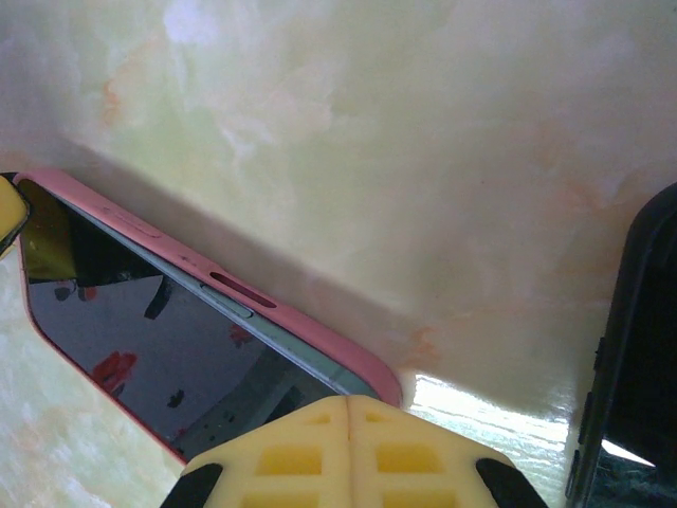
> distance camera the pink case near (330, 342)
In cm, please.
10.7 cm
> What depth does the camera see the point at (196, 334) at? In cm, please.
12.2 cm
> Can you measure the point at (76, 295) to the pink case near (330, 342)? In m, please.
0.103 m
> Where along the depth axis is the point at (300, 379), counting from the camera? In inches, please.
4.2 in
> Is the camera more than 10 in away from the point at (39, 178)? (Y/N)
N
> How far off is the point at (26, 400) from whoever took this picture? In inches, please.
8.3 in
